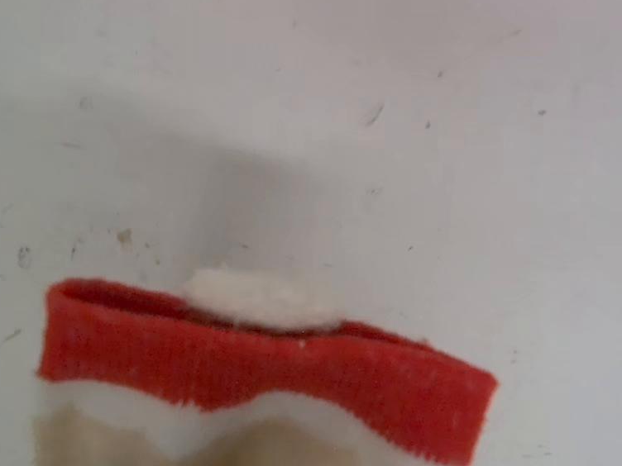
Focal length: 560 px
the depth at the red sock located at <266, 382>?
The red sock located at <266, 382> sits about 8.0 centimetres away.
Between the spot at pixel <232, 90> and the spot at pixel <610, 314>, how far is it?
About 13.2 centimetres.
Find the depth of the spot at pixel <232, 90>.
That's 17.3 centimetres.
How far is the spot at pixel <168, 374> from where the picture was taken?
It's about 7.8 centimetres away.
What depth does the camera see the spot at pixel <184, 159> at?
I'd estimate 16.5 centimetres.
how far away is the spot at pixel <610, 314> from the camera in this shot
I'd estimate 17.3 centimetres.
What's the camera's distance to the spot at pixel <551, 458>?
Roughly 16.0 centimetres from the viewpoint.
What's the camera depth reading for the spot at pixel <393, 130>?
Roughly 17.7 centimetres.
